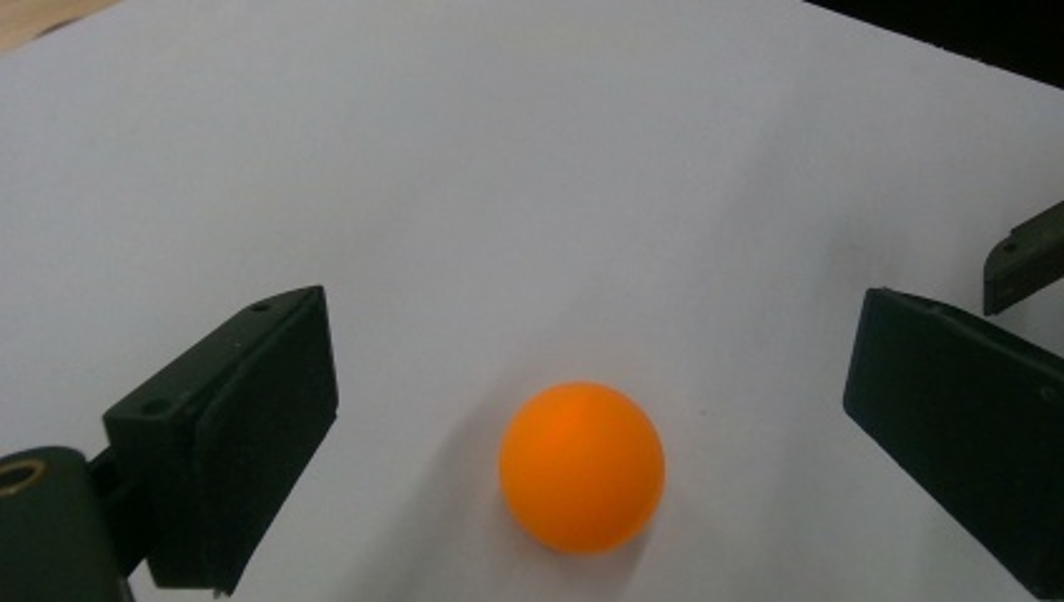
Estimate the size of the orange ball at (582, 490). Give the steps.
Physical size ≈ 3.9 cm
Edge pixels: (582, 382), (582, 553)
Size in the image = 553 - 382 = 171 px
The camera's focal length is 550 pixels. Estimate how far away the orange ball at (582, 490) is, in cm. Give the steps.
Distance from the camera = focal length · physical size / size in the image = 550 · 3.9 / 171 = 12.5 cm
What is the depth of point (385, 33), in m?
0.258
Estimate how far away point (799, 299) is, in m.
0.195
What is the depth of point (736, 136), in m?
0.241
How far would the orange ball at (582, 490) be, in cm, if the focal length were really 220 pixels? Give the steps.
Distance from the camera = focal length · physical size / size in the image = 220 · 3.9 / 171 = 5.0 cm
